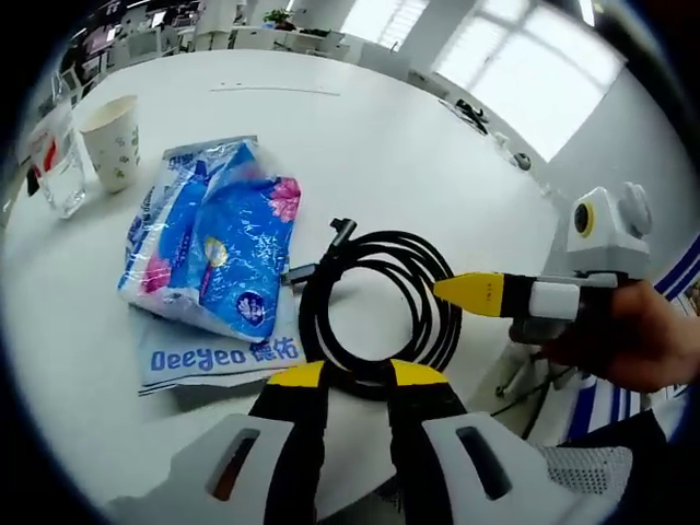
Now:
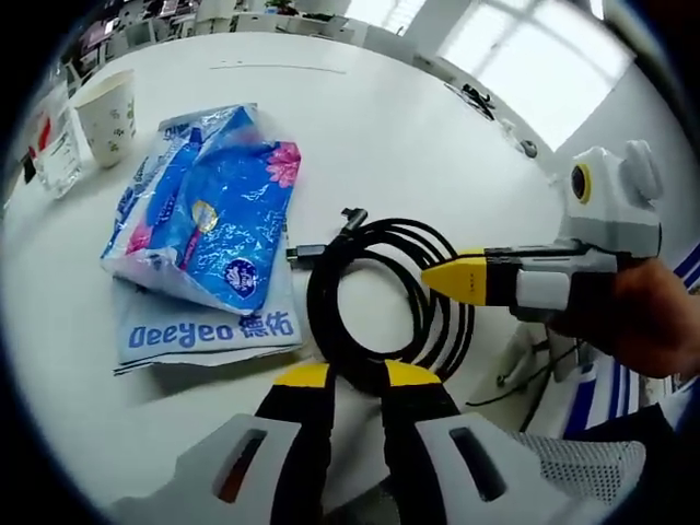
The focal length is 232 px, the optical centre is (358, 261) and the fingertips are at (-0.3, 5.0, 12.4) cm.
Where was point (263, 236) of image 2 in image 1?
[268, 270]
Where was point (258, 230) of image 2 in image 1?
[264, 264]
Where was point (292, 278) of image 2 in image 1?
[294, 304]
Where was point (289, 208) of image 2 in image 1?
[291, 242]
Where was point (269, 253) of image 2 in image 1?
[275, 285]
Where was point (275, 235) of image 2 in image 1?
[279, 269]
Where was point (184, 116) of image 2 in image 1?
[188, 146]
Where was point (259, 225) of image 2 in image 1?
[265, 260]
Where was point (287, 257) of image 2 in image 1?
[285, 283]
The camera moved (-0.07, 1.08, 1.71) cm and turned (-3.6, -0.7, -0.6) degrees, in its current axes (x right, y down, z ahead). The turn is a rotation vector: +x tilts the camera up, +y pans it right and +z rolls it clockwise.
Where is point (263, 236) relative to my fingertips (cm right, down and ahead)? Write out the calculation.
Match in image 1: (268, 270)
Lens distortion: too large to triangulate
Depth by eye ≈ 13.1 cm
Right of the camera ≈ -5.7 cm
Down from the camera ≈ -1.5 cm
From the fingertips = (right, down, depth) - fingertips = (-5.7, -1.5, 13.1) - (-0.3, 5.0, 12.4) = (-5.4, -6.5, 0.7) cm
Would closing now pinch that exact spot? no
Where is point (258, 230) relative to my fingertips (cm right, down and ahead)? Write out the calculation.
Match in image 1: (264, 264)
Lens distortion: too large to triangulate
Depth by eye ≈ 13.0 cm
Right of the camera ≈ -6.0 cm
Down from the camera ≈ -1.9 cm
From the fingertips = (right, down, depth) - fingertips = (-6.0, -1.9, 13.0) - (-0.3, 5.0, 12.4) = (-5.7, -6.9, 0.6) cm
Would closing now pinch that exact spot? no
